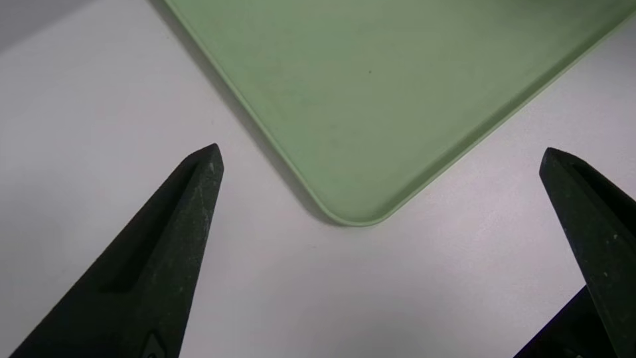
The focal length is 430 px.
[INFO] d(the spot at pixel <243, 44>, the spot at pixel <575, 190>) (cm): 24.1
[INFO] farther object (the spot at pixel <152, 334> | the tray seen at <391, 66>): tray seen at <391, 66>
[INFO] the spot at pixel <496, 315> depth (cm): 30.0
[INFO] the spot at pixel <575, 190> vs the spot at pixel <243, 44> farther: spot at pixel <243, 44>
[INFO] depth reading for the spot at pixel <141, 107> (cm): 28.1
[INFO] the spot at pixel <330, 207> depth value (cm): 29.0
